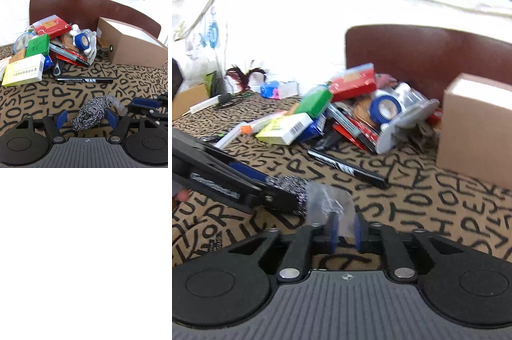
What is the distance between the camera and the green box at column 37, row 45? 8 in or so.
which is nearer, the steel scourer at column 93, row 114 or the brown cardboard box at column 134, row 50 The steel scourer is closer to the camera.
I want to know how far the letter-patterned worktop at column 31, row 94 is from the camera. The letter-patterned worktop at column 31, row 94 sits about 8 in away.
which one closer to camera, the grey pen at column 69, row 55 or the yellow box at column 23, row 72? That would be the yellow box.
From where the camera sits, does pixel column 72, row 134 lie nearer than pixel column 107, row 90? Yes
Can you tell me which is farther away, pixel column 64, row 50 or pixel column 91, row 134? Pixel column 64, row 50 is the farther one.
